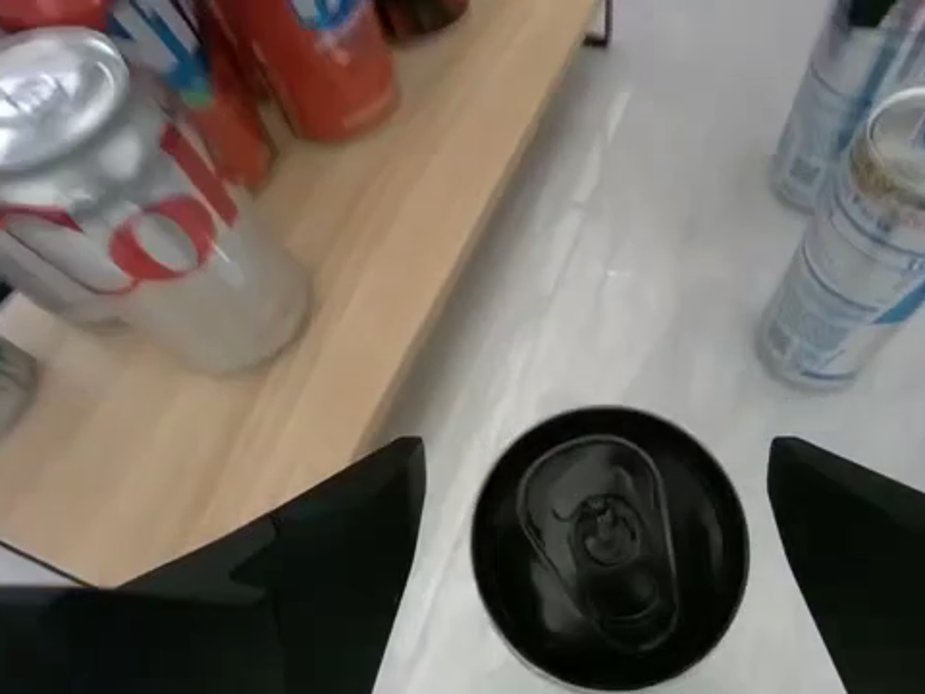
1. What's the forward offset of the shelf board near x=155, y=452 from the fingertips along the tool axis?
The shelf board near x=155, y=452 is 125 millimeters ahead.
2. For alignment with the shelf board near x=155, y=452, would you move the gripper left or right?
The shelf board near x=155, y=452? left.
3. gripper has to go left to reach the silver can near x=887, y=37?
No
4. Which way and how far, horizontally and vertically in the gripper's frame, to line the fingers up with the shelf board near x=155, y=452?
You'd move 165 millimeters left and 68 millimeters down.
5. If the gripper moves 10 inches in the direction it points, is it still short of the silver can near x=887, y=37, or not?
No
